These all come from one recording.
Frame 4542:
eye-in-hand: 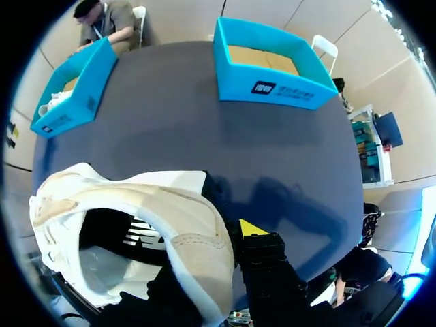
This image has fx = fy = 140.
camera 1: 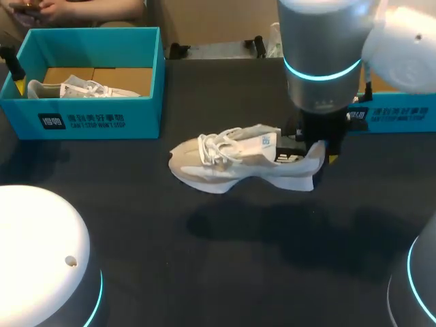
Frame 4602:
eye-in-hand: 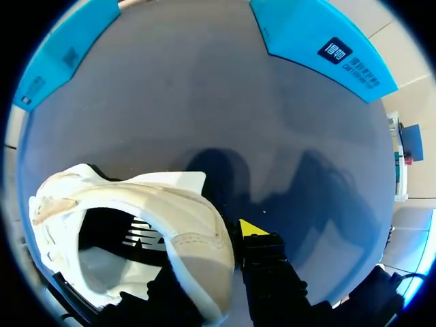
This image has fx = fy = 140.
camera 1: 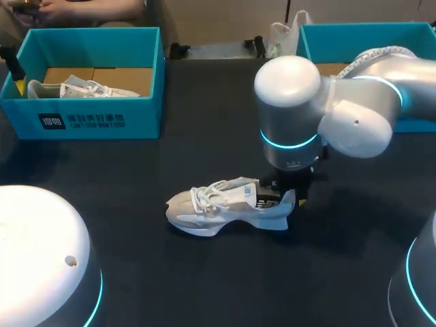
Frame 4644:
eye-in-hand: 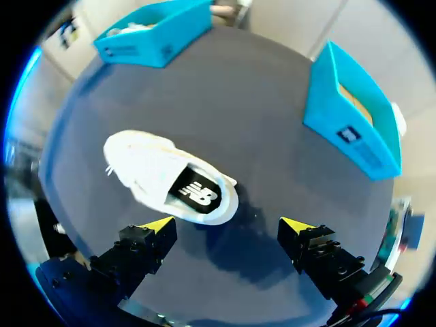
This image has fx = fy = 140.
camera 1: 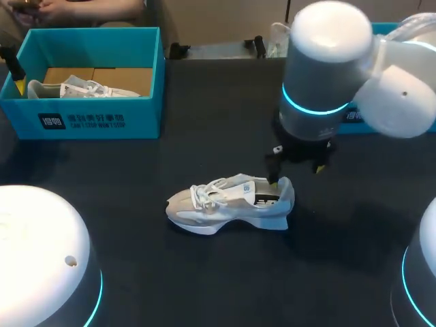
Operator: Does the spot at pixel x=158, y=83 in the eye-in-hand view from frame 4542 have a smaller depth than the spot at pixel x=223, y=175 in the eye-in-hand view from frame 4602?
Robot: no
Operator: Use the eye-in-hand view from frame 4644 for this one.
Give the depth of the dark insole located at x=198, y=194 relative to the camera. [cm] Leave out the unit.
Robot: 23.0
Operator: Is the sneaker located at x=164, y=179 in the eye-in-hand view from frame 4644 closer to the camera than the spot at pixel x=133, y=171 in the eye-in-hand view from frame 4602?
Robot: no
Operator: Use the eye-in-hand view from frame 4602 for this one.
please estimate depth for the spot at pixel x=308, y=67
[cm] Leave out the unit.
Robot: 19.1
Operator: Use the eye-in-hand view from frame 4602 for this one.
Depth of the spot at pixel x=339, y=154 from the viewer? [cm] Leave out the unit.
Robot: 19.0
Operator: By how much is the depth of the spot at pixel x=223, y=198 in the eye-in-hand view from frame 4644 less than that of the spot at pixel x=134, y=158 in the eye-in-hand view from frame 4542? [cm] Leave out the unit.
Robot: 13.6
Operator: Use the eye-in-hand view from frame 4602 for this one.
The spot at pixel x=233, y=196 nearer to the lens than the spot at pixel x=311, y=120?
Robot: yes
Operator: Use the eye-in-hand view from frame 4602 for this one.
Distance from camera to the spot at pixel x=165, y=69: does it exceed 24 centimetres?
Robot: no
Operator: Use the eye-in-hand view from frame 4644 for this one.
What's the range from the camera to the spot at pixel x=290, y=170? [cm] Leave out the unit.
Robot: 29.0
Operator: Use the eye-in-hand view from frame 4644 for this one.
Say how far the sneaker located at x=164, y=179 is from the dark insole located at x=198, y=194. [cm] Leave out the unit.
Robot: 7.4
